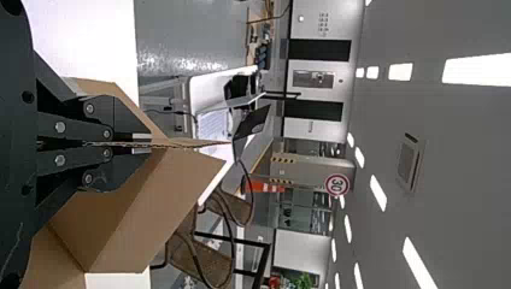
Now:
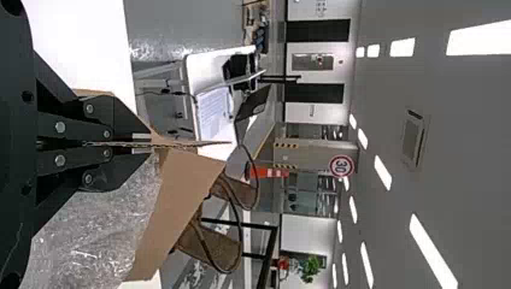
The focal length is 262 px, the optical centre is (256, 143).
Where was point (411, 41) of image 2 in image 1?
[409, 66]
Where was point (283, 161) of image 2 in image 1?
[280, 176]
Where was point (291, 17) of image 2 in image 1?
[294, 35]
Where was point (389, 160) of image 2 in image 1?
[385, 181]
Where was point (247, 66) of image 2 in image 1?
[248, 87]
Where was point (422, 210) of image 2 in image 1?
[417, 234]
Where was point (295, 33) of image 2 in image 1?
[297, 50]
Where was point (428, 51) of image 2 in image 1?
[425, 77]
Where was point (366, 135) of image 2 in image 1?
[364, 154]
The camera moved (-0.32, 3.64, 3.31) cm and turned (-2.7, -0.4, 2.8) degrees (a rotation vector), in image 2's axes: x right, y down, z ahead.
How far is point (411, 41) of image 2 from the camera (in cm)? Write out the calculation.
Match in image 1: (409, 66)
Lens distortion: small
With the camera's turn undone = (409, 66) rotated by (2.7, 0.4, -2.8) degrees = (410, 44)
Parallax in y = 44 − 41 = 3 px, too small to triangulate
Estimated depth ≈ 402.6 cm
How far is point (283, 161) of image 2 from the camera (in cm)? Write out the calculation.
Match in image 1: (280, 176)
Lens distortion: small
With the camera's turn undone = (280, 176) rotated by (2.7, 0.4, -2.8) degrees = (283, 162)
Parallax in y = 162 − 161 = 1 px, too small to triangulate
Estimated depth ≈ 834.3 cm
